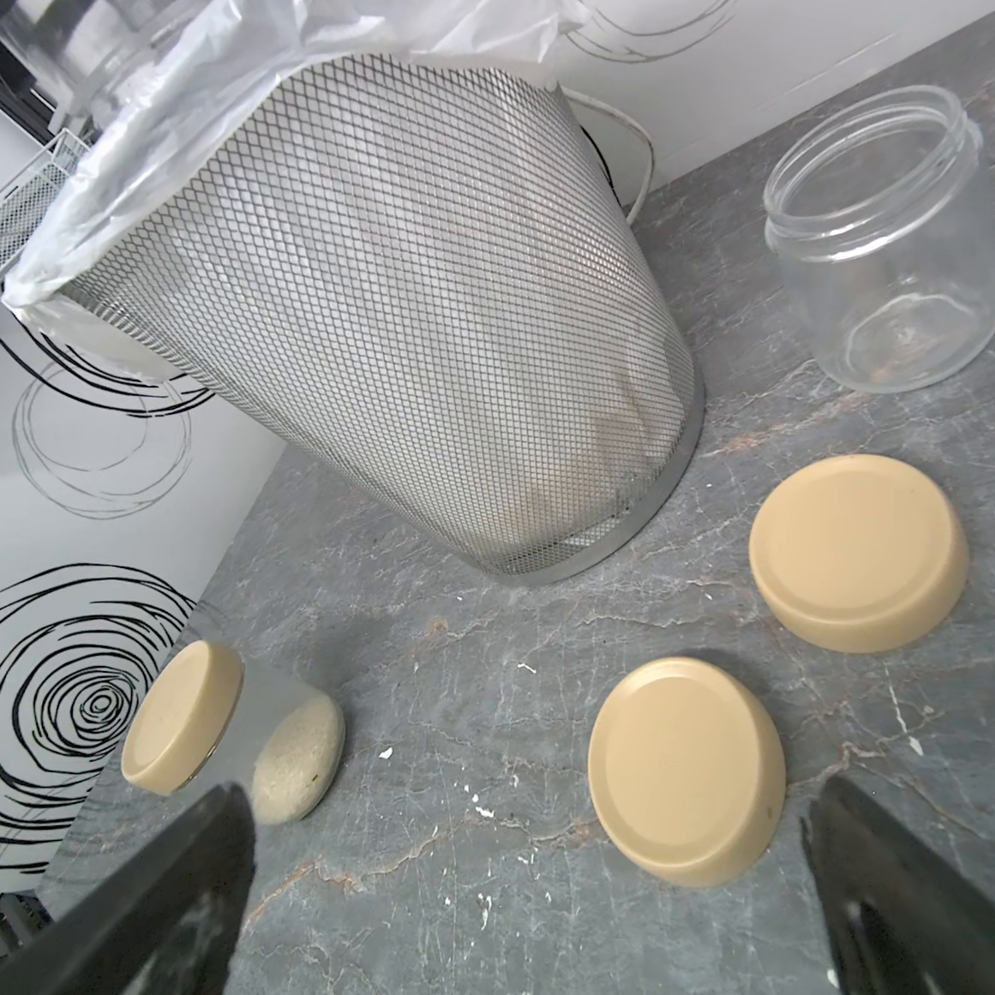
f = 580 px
Which horizontal direction in the camera image points from the tan lid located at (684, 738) toward the jar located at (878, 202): left or right? Answer: right
To put a marker next to the jar on the side nearest the tan lid, should it go on the right or left of the jar in the photo? Answer: left
With a dark bar growing down from the image's top, would the tan lid stay uncovered longer than the jar? Answer: yes
